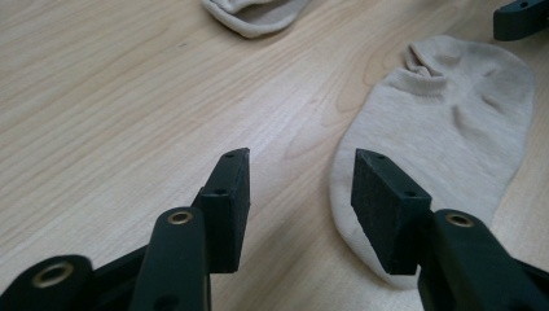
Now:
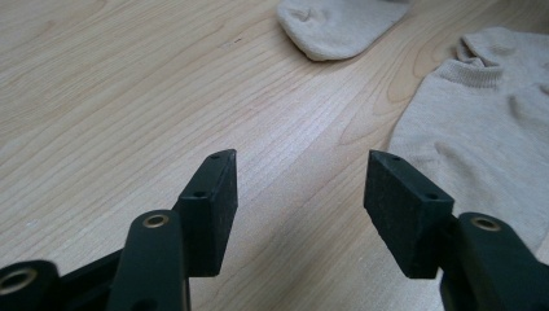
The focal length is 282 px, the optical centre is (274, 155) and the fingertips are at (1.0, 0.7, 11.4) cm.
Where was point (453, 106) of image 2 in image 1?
[401, 117]
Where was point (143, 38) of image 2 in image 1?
[76, 41]
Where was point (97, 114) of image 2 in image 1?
[18, 128]
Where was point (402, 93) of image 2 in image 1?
[351, 103]
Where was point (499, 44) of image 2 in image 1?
[444, 53]
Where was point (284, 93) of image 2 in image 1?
[229, 104]
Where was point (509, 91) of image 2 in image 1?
[453, 101]
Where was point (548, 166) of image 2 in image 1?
[487, 177]
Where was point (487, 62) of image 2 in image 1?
[433, 72]
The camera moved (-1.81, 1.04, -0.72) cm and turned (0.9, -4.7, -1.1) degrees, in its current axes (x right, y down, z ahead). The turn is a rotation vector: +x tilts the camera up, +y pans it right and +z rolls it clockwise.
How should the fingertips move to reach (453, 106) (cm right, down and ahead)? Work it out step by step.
Match in image 1: (401, 117)
Lens distortion: small
Without the rotation = (401, 117) rotated by (-0.9, 4.7, 1.1) degrees = (430, 123)
Disparity in x = 430 - 453 = -23 px
Pixels from centre = 430 - 274 = 156 px
Depth = (focal length * move right - pixels from centre * move ahead) / disparity = (282 * (-1.81) - 156 * (-0.72)) / (-23) = (-510.42 - (-112.32)) / (-23) = -398.1 / (-23) = 17.3 cm
Right of the camera = (x - centre x) * depth / focal length = (453 - 274) * 17.3 / 282 = 11.0 cm
Down from the camera = (y - centre y) * depth / focal length = (106 - 155) * 17.3 / 282 = -3.0 cm
Offset = (right, down, depth) - fingertips = (11.0, -3.0, 17.3) - (1.0, 0.7, 11.4) = (10.0, -3.7, 5.9) cm
Between the fingers? no
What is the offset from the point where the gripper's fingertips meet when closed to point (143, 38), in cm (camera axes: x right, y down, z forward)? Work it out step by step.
Match in image 1: (76, 41)
Lens distortion: small
Without the rotation = (76, 41) rotated by (-0.9, 4.7, 1.1) degrees = (112, 48)
Disparity in x = 112 - 143 = -31 px
Pixels from centre = 112 - 274 = -162 px
Depth = (focal length * move right - pixels from centre * move ahead) / disparity = (282 * (-1.81) - (-162) * (-0.72)) / (-31) = (-510.42 - 116.64) / (-31) = -627.06 / (-31) = 20.2 cm
Right of the camera ≈ -9.5 cm
Down from the camera ≈ -8.5 cm
Offset = (right, down, depth) - fingertips = (-9.5, -8.5, 20.2) - (1.0, 0.7, 11.4) = (-10.5, -9.2, 8.8) cm
Between the fingers? no
